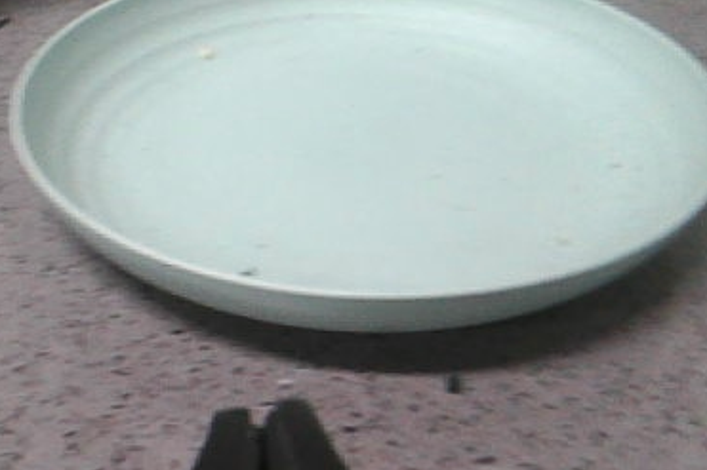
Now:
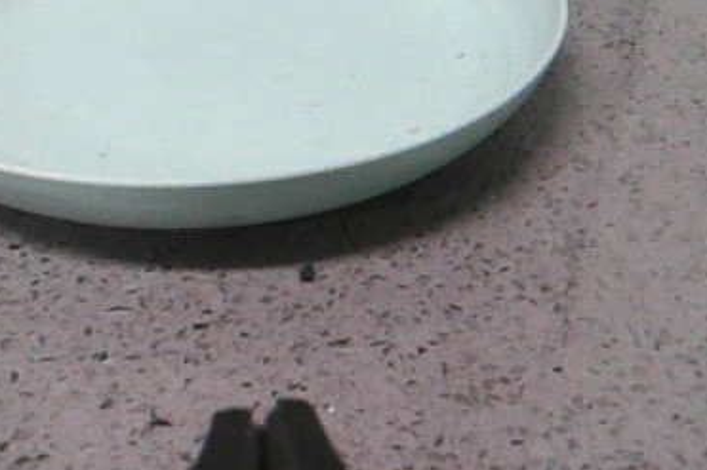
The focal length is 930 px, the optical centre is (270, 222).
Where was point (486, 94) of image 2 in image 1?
[639, 210]
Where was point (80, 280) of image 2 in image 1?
[237, 371]
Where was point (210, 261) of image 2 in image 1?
[361, 363]
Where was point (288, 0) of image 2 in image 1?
[439, 96]
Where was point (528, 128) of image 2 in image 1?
[683, 248]
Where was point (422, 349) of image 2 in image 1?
out of view
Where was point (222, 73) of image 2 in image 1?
[373, 168]
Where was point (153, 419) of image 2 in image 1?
out of view
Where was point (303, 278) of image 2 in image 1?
[451, 389]
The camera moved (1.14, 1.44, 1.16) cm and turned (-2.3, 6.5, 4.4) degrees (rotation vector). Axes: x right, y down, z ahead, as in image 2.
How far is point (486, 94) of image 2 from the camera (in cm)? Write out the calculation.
Same point in image 1: (639, 210)
Lens distortion: small
Corrected for the turn = (639, 210) rotated by (2.3, -6.5, -4.4) degrees = (519, 150)
Parallax in y = 150 - 94 = 56 px
Pixels from centre = 150 - 222 = -72 px
Depth = (focal length * move down - pixels from centre * move ahead) / parallax = (930 * 1.44 - (-72) * 1.16) / 56 = (1339.2 - (-83.52)) / 56 = 1422.72 / 56 = 25.4 cm
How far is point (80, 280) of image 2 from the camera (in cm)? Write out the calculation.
Same point in image 1: (237, 371)
Lens distortion: small
Corrected for the turn = (237, 371) rotated by (2.3, -6.5, -4.4) degrees = (141, 340)
Parallax in x = 141 - 80 = 61 px
Pixels from centre = 141 - 270 = -129 px
Depth = (focal length * move right - pixels from centre * move ahead) / parallax = (930 * 1.14 - (-129) * 1.16) / 61 = (1060.2 - (-149.64)) / 61 = 1209.84 / 61 = 19.8 cm
